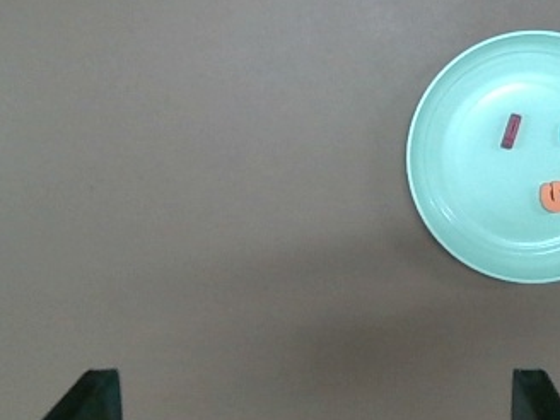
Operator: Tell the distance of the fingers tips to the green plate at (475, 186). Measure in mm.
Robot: about 381 millimeters
